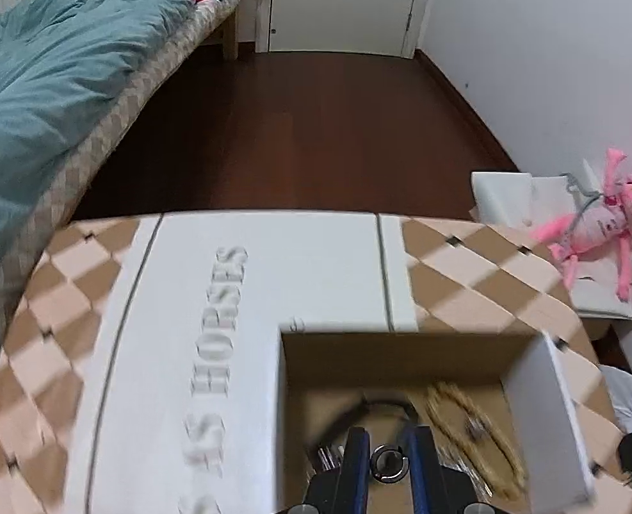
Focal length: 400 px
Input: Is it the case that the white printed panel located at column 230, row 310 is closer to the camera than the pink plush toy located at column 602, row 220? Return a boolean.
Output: true
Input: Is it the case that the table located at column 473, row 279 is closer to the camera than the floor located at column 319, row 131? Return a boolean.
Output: true
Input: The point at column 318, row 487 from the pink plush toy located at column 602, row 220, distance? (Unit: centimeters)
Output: 86.3 cm
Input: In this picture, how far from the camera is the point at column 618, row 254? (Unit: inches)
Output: 27.0 in
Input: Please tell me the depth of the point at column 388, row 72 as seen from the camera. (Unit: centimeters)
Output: 196.9 cm
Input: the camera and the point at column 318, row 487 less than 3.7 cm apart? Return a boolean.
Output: false
